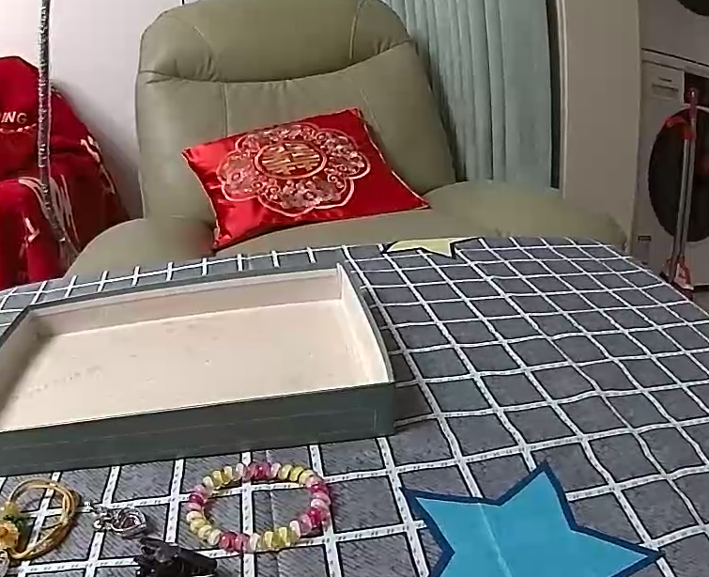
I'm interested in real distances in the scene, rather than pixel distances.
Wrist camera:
### Please give distance of the spot at [172, 221] from the spot at [434, 546]. Roughly is fine.
Approximately 1001 mm.

### How far into the scene is the spot at [434, 546], counting from the camera? Roughly is fine.
Approximately 246 mm.

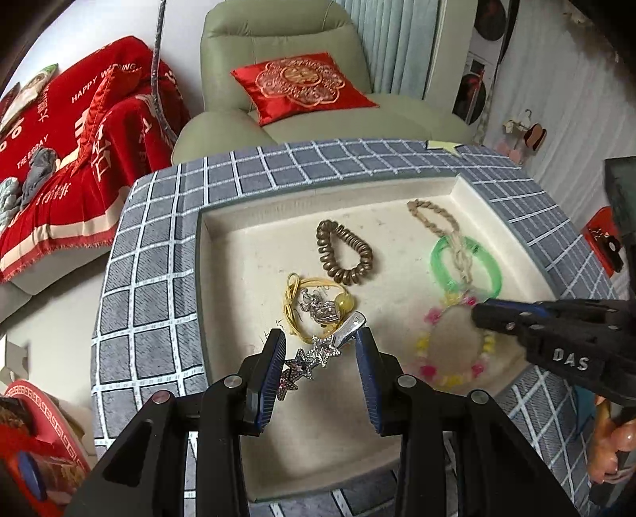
### Please give distance of the spot at [310, 221] from the spot at [351, 109]. Roughly is fine.
Approximately 669 mm.

### How far into the scene is the spot at [351, 109], counting from the camera? Roughly is fine.
Approximately 669 mm.

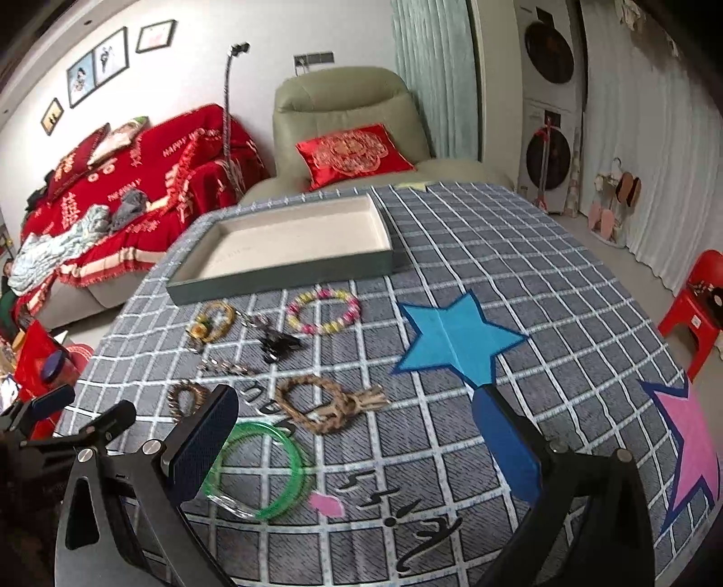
### Please give distance of the spot at [370, 94] from the spot at [152, 171]. Roughly is fine.
Approximately 1347 mm.

### How far into the scene is the spot at [466, 141], counting from the camera? Roughly is fine.
Approximately 1071 mm.

